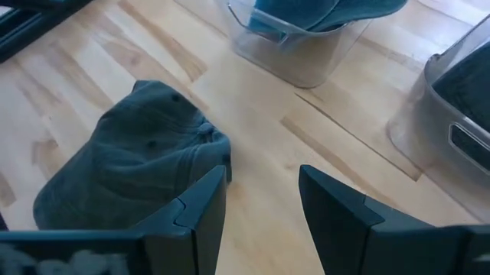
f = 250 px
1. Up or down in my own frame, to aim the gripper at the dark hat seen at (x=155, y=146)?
Move down.
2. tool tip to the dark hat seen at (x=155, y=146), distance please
It's 0.217 meters.
